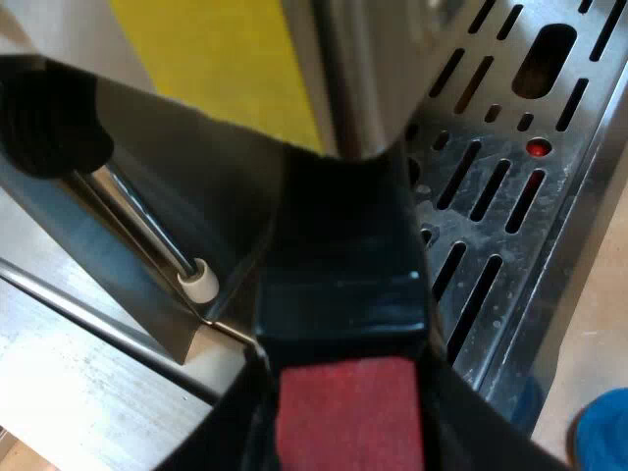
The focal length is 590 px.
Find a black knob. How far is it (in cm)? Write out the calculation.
Pixel: (49, 118)
Endpoints: (34, 70), (66, 174)
Size in the image = sqrt((66 - 34)^2 + (174 - 70)^2) = 109 px
Real size: about 2.7 cm
Depth = focal length * real size / size in the image = 590 * 2.7 / 109 = 14.6 cm
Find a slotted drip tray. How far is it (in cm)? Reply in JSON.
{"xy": [491, 226], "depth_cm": 25.6}
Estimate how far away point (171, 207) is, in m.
0.213
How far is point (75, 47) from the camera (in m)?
0.082
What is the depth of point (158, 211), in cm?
20.8
